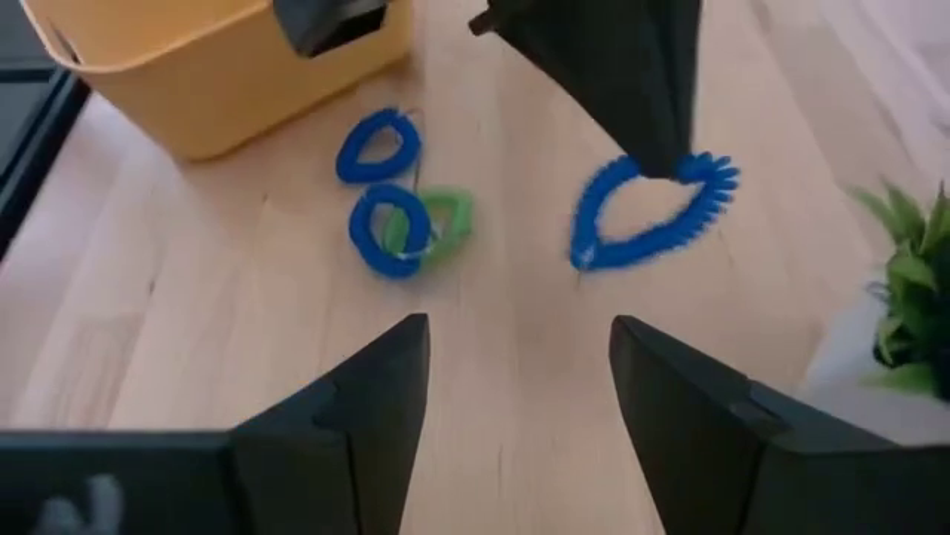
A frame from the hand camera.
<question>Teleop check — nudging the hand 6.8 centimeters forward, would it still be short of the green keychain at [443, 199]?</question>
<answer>yes</answer>
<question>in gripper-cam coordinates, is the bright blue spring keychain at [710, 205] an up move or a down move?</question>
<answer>up</answer>
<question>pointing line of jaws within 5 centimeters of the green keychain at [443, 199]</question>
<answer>yes</answer>
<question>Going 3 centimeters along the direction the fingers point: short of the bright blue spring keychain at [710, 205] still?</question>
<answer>yes</answer>
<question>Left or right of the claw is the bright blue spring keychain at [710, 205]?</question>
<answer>right</answer>
